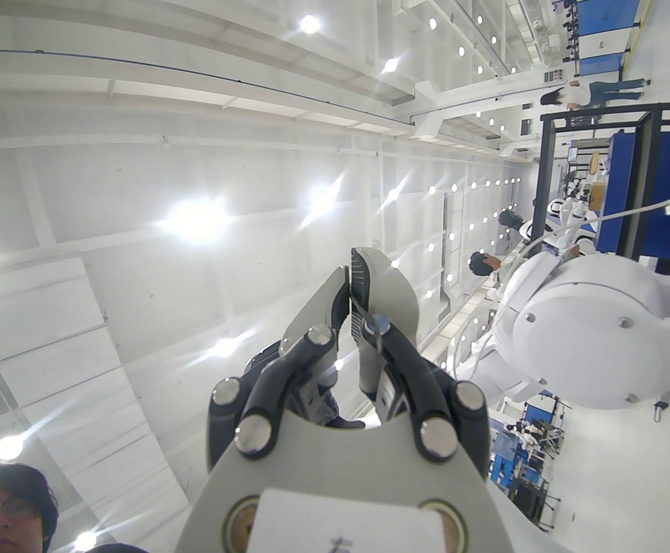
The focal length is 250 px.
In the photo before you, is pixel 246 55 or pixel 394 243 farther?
pixel 394 243

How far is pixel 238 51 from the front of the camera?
2.916m

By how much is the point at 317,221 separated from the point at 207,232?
161.0 centimetres

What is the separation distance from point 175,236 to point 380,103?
13.388 ft

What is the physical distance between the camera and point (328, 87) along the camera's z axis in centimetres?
375.0

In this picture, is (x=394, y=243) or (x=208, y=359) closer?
(x=208, y=359)

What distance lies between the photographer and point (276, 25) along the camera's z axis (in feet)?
9.205

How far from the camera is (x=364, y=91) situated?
411.7cm

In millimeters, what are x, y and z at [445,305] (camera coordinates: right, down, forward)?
(2830, 1112, 6757)

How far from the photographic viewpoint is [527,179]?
683.2cm

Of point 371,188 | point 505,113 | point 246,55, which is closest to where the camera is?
point 246,55

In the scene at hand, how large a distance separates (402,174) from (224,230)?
3741mm

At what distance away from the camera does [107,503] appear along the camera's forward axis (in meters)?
2.259

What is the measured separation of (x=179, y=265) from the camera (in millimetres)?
2827

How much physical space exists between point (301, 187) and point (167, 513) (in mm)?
4575

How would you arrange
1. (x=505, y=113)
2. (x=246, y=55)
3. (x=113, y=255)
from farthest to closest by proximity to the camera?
(x=505, y=113), (x=246, y=55), (x=113, y=255)

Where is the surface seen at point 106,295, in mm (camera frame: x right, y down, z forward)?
(-2448, 322, 2425)

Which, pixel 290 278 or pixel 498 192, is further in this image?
pixel 498 192

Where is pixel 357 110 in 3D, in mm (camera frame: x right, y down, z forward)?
(257, -2370, 3814)

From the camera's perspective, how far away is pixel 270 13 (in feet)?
8.969

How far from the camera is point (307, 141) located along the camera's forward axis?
12.134 ft

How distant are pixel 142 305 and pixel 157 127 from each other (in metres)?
1.964

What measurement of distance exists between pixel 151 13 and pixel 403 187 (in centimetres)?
454.4
